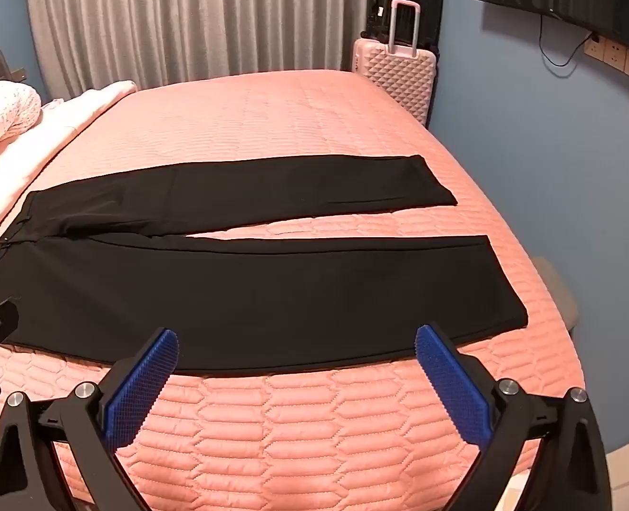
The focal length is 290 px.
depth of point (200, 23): 46.3in.
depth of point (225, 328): 11.8in.
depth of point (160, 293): 12.7in.
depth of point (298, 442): 9.0in.
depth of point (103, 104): 33.5in.
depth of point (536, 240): 33.5in.
